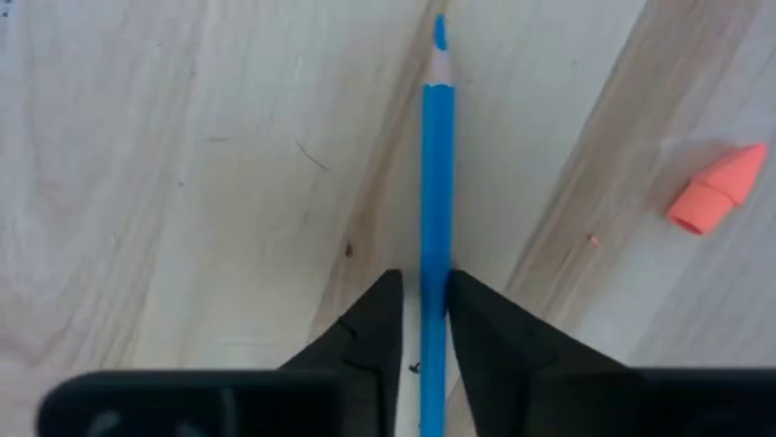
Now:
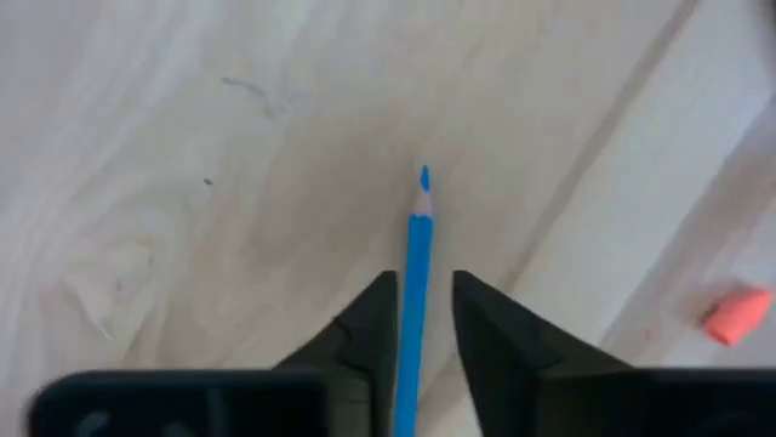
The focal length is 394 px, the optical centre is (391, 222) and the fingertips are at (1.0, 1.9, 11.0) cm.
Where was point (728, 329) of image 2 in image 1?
[699, 212]
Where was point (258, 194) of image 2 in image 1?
out of view
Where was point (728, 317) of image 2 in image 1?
[700, 195]
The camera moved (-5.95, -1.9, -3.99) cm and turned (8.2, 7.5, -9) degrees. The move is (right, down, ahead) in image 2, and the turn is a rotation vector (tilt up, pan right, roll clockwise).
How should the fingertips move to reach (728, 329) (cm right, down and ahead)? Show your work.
Match in image 1: (699, 212)
Lens distortion: small
With the camera's turn undone = (699, 212) rotated by (-8.2, -7.5, 9) degrees = (621, 308)
Shift in x = 621 - 728 = -107 px
Pixels from centre = 621 - 391 = 230 px
Depth = (focal length · move right - pixels from centre · move ahead) / shift = (394 · (-5.95) - 230 · (-3.99)) / (-107) = (-2344.3 - (-917.7)) / (-107) = -1426.6 / (-107) = 13.3 cm
Right of the camera ≈ 11.5 cm
Down from the camera ≈ 3.7 cm
From the fingertips = (right, down, depth) - fingertips = (11.5, 3.7, 13.3) - (1.0, 1.9, 11.0) = (10.5, 1.8, 2.3) cm
Between the fingers? no
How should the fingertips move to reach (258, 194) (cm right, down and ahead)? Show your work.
Match in image 1: out of view, so can't triangulate
Estimated depth ≈ 11.6 cm
Right of the camera = (x - centre x) · depth / focal length = (258 - 391) · 11.6 / 394 = -3.9 cm
Down from the camera = (y - centre y) · depth / focal length = (194 - 222) · 11.6 / 394 = -0.8 cm
From the fingertips = (right, down, depth) - fingertips = (-3.9, -0.8, 11.6) - (1.0, 1.9, 11.0) = (-4.9, -2.7, 0.6) cm
Between the fingers? no
